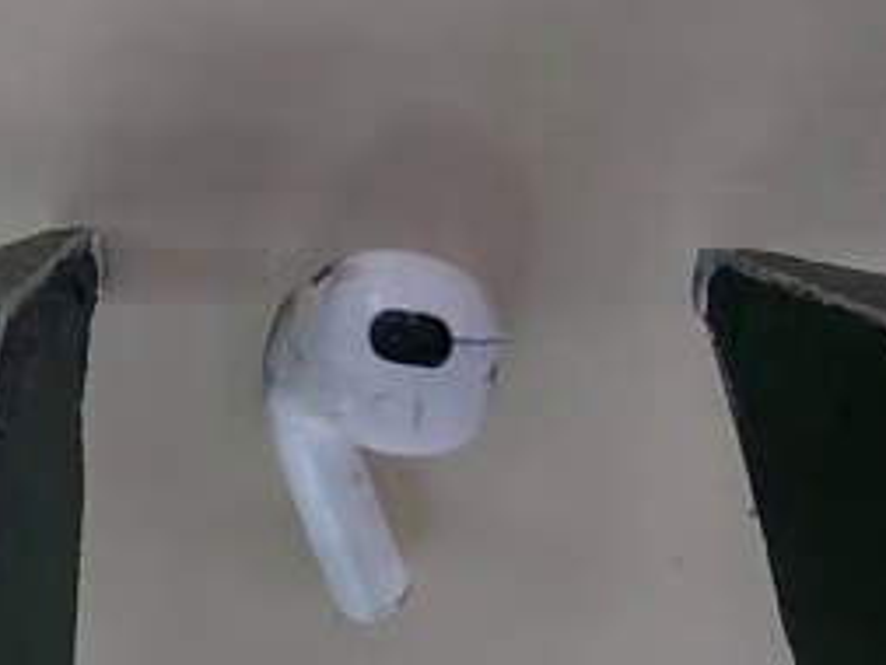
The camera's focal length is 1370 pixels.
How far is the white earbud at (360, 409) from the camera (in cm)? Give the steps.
Physical span ~ 2.4 cm
Endpoints: (307, 531), (427, 259)
Span in pixels = sqrt((427 - 307)**2 + (531 - 259)**2) = 297 px
Distance = focal length * physical span / span in pixels = 1370 * 2.4 / 297 = 11.1 cm
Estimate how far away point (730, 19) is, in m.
0.103
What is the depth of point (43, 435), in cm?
9.2
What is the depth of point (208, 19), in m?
0.101
